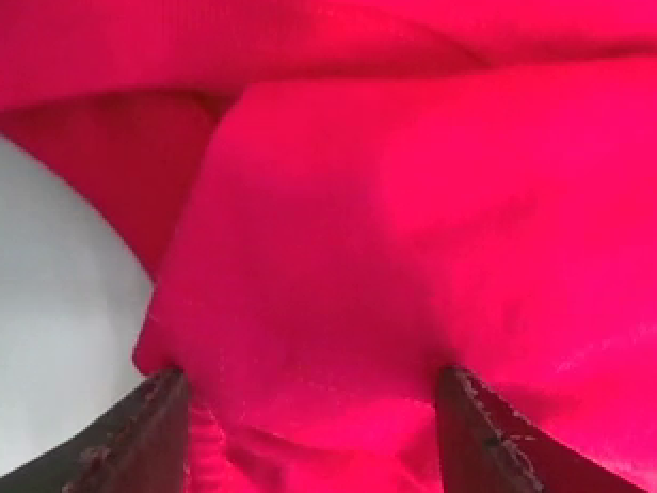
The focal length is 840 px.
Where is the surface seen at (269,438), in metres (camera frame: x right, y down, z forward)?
(-0.011, 0.035, 0.148)

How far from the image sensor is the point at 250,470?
152 mm

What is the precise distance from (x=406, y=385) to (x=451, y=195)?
0.034 m

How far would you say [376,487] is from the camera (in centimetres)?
15.5

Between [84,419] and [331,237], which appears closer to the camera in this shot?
[331,237]

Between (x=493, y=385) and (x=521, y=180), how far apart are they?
36 mm

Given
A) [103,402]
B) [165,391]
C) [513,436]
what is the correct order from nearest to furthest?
[513,436]
[165,391]
[103,402]

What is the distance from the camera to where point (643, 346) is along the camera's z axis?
14.3 cm

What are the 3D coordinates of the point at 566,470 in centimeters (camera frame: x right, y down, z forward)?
(2.7, 2.6, 9.4)

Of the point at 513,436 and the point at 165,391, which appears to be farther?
the point at 165,391

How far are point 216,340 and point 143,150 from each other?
33 millimetres

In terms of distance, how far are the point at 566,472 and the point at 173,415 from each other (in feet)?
0.211

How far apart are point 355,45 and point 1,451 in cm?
11.2

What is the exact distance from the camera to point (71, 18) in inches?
4.57

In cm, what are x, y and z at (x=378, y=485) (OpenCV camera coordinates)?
(0.9, 4.6, 15.5)

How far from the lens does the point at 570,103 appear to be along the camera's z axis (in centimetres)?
12.8

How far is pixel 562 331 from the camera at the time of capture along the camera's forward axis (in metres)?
0.136

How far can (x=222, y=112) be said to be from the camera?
0.431 feet

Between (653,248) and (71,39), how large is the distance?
0.097 m

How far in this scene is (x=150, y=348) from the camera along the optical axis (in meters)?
0.141

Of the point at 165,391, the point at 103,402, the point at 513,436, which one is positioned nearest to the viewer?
the point at 513,436

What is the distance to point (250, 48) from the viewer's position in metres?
0.122
